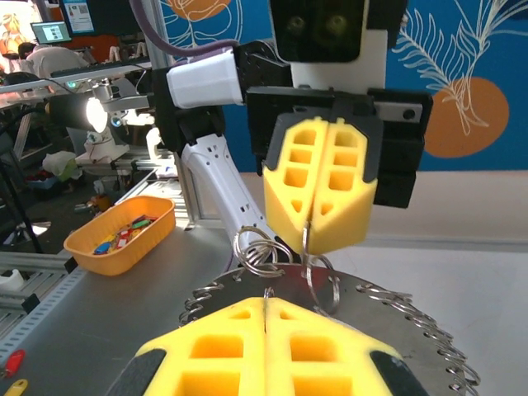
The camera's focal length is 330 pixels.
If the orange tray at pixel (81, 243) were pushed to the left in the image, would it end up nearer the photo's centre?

No

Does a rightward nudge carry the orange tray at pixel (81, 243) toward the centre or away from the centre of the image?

Toward the centre

